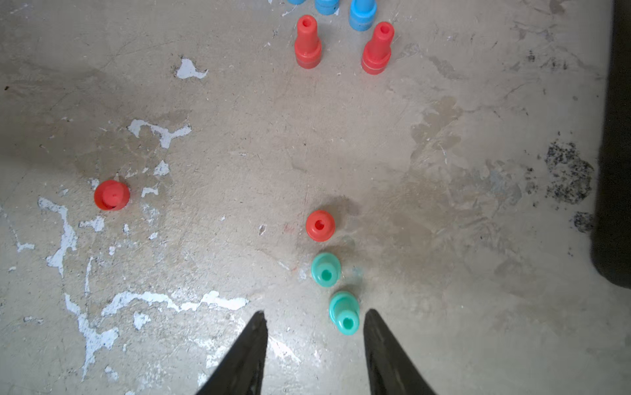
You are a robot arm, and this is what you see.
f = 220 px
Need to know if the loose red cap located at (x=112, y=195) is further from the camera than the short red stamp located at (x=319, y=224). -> yes
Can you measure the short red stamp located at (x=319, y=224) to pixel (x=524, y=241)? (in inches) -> 7.6 inches
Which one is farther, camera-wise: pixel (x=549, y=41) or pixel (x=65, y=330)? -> pixel (x=549, y=41)
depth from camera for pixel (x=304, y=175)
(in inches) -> 8.4 inches
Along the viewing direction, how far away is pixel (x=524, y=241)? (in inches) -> 8.1 inches
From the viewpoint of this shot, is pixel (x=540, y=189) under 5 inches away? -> no
